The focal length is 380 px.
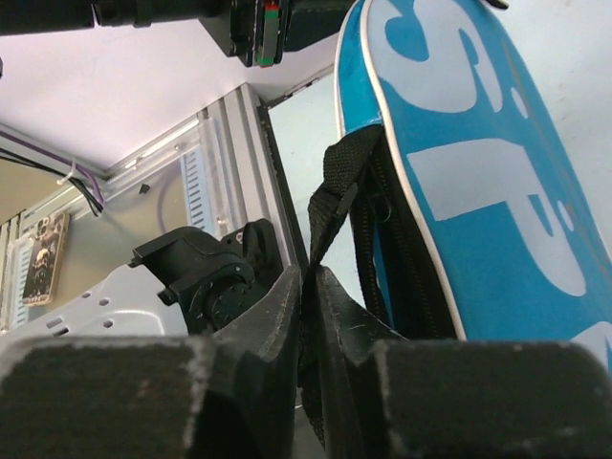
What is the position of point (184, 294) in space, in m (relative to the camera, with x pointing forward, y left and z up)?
(0.259, 0.088, -0.043)

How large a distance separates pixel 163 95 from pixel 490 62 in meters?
0.44

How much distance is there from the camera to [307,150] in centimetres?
44.2

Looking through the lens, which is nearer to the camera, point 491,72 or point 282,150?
point 491,72

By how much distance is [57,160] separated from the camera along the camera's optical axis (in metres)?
0.54

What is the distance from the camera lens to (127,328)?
246 mm

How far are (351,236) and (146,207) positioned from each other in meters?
0.32

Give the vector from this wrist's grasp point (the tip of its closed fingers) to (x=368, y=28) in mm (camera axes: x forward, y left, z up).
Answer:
(7, -26, 103)

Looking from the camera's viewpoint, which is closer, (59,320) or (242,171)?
(59,320)

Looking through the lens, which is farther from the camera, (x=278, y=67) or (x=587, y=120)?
(x=278, y=67)

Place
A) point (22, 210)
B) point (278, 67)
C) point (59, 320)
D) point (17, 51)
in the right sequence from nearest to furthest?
point (59, 320) < point (17, 51) < point (278, 67) < point (22, 210)

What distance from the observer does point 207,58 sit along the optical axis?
0.48m

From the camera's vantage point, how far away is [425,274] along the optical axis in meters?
0.12

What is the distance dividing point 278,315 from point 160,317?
188mm

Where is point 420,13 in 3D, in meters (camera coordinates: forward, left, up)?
(0.180, -0.054, 0.106)

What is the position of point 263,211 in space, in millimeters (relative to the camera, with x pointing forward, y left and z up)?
(440, 55, 24)

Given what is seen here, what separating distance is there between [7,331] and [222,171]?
1.499 ft

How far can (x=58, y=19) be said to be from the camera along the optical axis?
0.527 ft

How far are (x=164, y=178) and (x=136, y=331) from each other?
0.34m

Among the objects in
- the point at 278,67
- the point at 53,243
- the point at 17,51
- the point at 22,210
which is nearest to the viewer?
the point at 17,51

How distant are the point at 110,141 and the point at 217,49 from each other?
0.733 ft

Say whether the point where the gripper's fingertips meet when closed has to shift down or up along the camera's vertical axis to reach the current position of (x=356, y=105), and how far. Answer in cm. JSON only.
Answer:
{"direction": "up", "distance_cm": 6.7}

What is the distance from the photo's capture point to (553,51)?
344 mm

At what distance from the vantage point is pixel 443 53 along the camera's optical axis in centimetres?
17.4

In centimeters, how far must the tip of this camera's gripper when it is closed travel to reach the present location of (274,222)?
28.5

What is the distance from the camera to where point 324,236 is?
125 mm

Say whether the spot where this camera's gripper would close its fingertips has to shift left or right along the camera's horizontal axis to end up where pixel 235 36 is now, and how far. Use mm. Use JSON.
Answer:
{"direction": "left", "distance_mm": 36}
